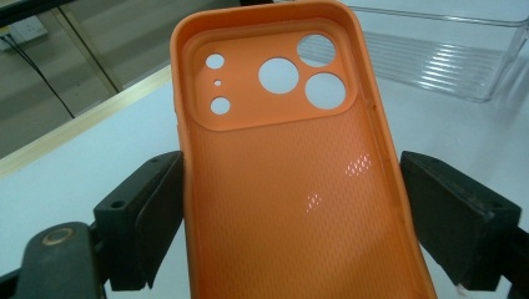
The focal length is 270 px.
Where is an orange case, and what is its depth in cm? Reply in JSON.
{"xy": [300, 233], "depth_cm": 8.7}
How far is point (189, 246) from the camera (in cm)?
8.2
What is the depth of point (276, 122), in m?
0.097
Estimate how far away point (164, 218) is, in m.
0.076
